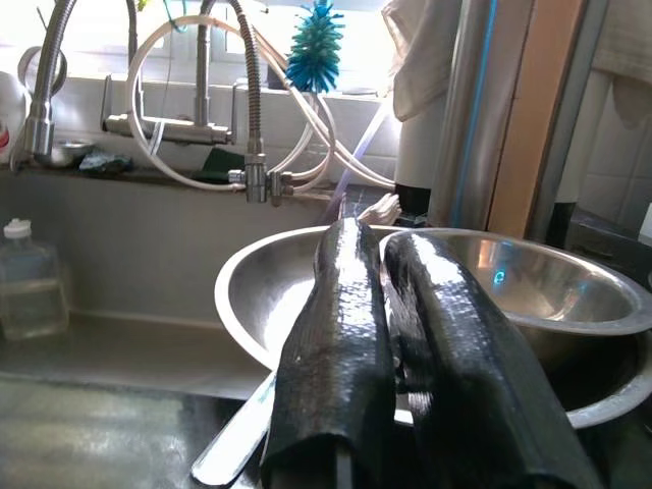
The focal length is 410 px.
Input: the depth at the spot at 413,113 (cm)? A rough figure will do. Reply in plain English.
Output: The distance between the lens and the spot at 413,113 is 44 cm.
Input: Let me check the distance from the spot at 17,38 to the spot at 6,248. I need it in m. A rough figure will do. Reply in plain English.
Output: The 3D distance between the spot at 17,38 and the spot at 6,248 comes to 0.30 m.
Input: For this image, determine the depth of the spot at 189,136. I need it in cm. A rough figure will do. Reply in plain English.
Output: The z-distance from the camera to the spot at 189,136 is 56 cm.
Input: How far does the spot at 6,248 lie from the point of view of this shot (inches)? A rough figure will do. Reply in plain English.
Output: Seen from the camera, the spot at 6,248 lies at a depth of 21 in.
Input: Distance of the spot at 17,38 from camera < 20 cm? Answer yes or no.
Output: no
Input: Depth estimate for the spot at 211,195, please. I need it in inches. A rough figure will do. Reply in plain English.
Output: The distance from the camera to the spot at 211,195 is 22 in.
